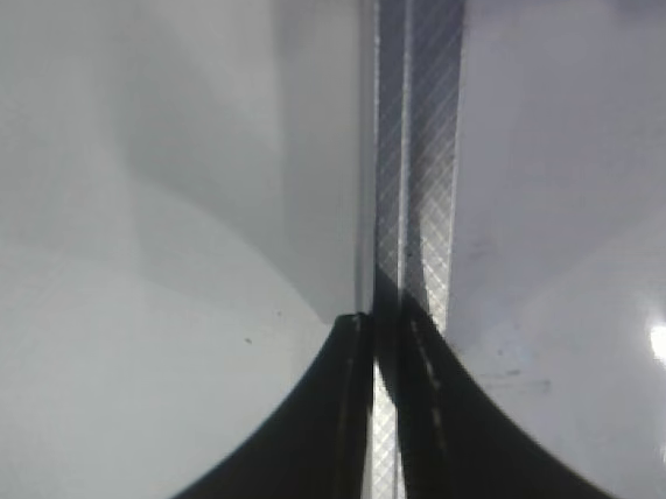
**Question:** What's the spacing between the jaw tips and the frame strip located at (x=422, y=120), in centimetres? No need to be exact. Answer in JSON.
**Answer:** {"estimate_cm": 5}

